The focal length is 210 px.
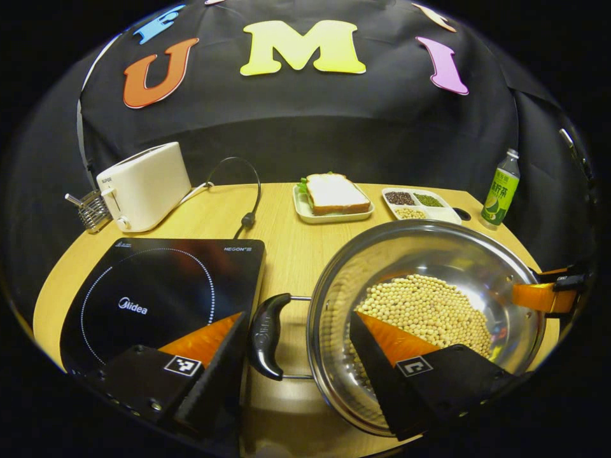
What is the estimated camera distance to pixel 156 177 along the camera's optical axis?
314mm

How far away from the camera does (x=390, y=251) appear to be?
0.203 m

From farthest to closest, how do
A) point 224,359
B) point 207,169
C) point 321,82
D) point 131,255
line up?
1. point 207,169
2. point 321,82
3. point 131,255
4. point 224,359

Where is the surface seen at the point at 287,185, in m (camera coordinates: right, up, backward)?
(-0.042, 0.119, -0.478)

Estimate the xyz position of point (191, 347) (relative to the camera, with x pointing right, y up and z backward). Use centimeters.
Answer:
(-6.4, -7.5, -8.2)

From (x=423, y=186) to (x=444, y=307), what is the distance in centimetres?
53.4

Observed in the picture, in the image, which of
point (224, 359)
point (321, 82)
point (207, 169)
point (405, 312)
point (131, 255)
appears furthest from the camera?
point (207, 169)

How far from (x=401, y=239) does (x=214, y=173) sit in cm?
52.3

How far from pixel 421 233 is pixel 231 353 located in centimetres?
22.0

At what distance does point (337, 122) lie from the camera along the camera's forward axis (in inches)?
18.25

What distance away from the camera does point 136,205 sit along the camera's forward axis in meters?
0.272

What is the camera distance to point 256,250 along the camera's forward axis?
214mm

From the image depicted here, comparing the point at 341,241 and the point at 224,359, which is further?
the point at 341,241

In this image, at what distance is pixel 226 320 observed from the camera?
12.3cm

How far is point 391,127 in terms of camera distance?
1.540ft

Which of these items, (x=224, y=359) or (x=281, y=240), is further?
(x=281, y=240)

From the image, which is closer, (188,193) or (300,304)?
(300,304)

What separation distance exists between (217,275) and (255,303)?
0.168ft

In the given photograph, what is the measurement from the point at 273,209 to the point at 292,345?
277 mm

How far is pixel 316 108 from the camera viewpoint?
0.440m

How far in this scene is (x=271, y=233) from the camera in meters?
0.315

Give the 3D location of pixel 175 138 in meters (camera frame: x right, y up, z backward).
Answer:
(-0.372, 0.299, -0.443)

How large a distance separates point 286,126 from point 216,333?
521 mm
